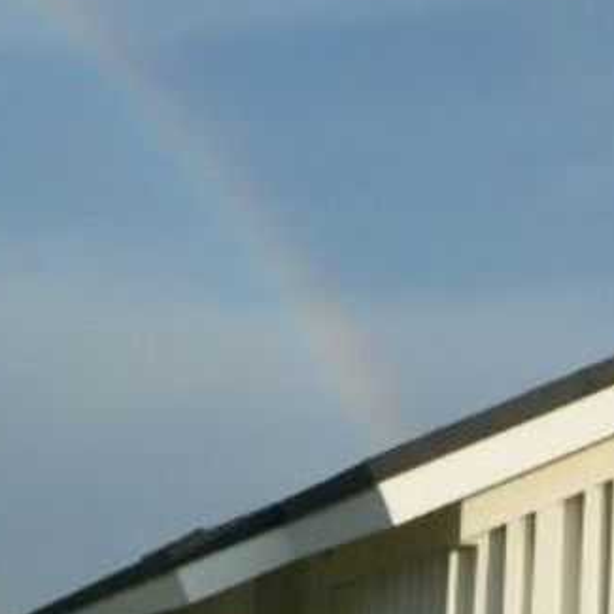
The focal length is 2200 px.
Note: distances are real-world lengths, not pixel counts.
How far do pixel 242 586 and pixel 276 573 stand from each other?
66 centimetres

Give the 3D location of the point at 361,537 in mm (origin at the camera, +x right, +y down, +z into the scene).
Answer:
(419, 1740, 16855)

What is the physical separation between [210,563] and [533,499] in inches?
129

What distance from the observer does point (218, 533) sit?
21.5m

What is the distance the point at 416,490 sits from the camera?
1555cm

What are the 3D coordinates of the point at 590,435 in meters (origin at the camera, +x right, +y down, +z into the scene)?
(2.03, 0.92, 15.80)

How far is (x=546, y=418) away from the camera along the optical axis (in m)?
15.7

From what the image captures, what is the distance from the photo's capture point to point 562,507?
658 inches

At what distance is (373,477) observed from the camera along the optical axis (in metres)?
15.5

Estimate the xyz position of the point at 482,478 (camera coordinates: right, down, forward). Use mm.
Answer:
(1243, 1213, 15650)

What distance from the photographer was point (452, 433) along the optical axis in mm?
15702

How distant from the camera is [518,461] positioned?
1568 centimetres

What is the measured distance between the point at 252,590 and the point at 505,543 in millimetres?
6878

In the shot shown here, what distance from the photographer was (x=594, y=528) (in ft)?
54.7

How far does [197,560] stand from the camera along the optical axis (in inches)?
745
